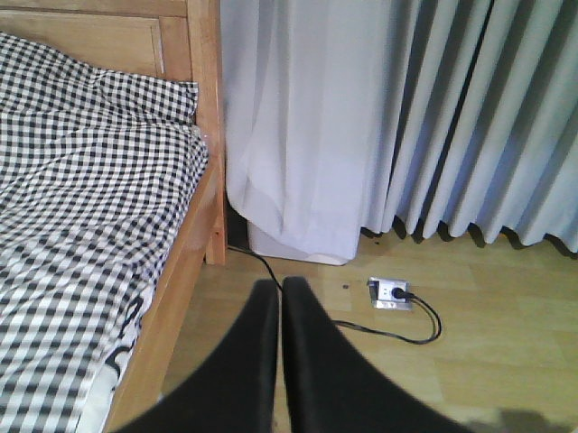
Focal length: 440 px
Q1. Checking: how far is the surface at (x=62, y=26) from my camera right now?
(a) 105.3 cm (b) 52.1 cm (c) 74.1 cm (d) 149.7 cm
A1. a

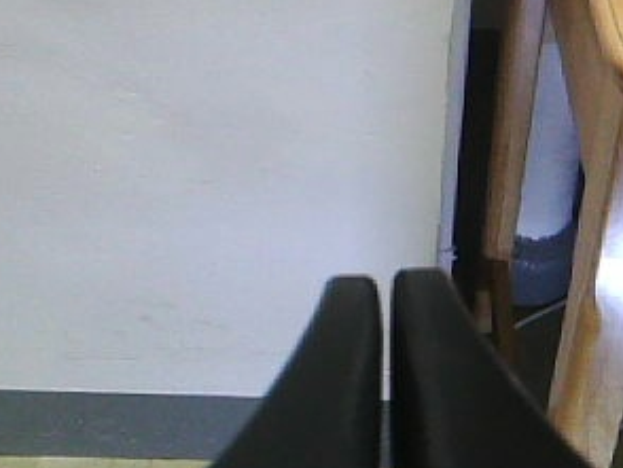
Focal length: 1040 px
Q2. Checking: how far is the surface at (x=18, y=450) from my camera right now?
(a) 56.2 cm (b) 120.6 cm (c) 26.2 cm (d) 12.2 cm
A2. b

